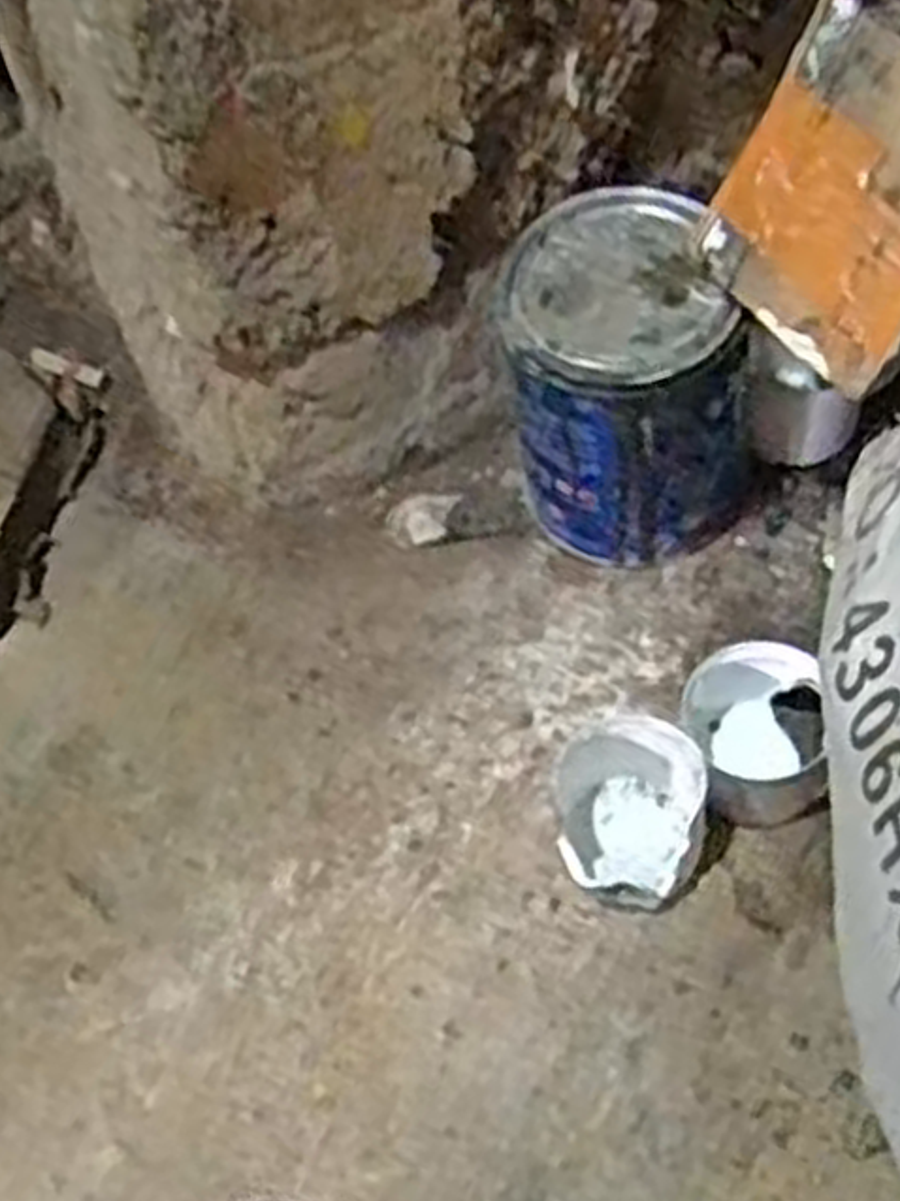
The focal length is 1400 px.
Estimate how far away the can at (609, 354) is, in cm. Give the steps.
Endpoints: (597, 189), (663, 560)
Real size ≈ 17.0 cm
Size in the image = sqrt((663 - 597)^2 + (560 - 189)^2) = 377 px
Distance from the camera = focal length * real size / size in the image = 1400 * 17.0 / 377 = 63.1 cm
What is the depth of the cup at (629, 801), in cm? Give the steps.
Endpoints: (629, 714), (629, 908)
Real size ≈ 8.2 cm
Size in the image = 908 - 714 = 194 px
Distance from the camera = focal length * real size / size in the image = 1400 * 8.2 / 194 = 59.2 cm
